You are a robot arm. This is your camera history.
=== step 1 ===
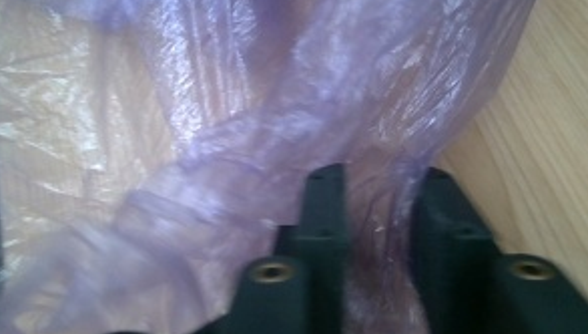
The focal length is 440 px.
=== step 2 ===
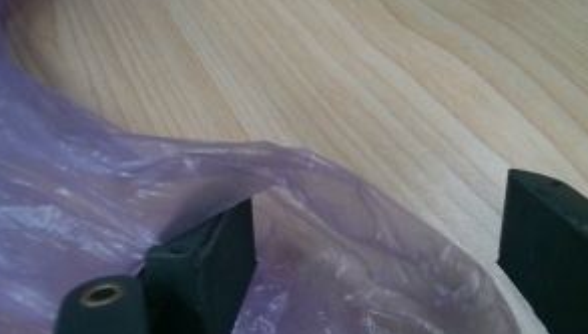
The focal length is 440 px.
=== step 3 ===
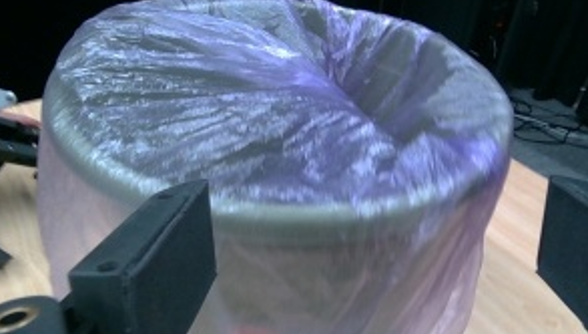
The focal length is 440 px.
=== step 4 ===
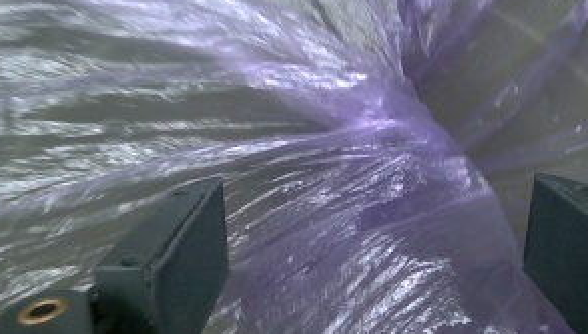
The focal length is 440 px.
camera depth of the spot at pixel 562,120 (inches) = 5.3
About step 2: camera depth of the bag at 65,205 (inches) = 4.0
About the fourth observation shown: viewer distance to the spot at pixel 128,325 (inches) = 2.6
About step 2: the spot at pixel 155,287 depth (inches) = 2.6
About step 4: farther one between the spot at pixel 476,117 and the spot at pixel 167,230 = spot at pixel 476,117
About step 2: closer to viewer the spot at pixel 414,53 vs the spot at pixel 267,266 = spot at pixel 267,266
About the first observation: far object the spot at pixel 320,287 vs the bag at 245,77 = bag at 245,77
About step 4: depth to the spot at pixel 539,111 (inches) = 5.7
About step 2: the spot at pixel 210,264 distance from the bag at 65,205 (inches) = 2.0
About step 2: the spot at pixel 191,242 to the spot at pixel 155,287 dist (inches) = 0.3
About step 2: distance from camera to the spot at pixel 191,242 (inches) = 2.7
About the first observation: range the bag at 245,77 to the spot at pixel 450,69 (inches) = 2.2
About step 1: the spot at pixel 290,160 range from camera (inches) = 3.9
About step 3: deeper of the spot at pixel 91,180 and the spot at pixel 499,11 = spot at pixel 499,11
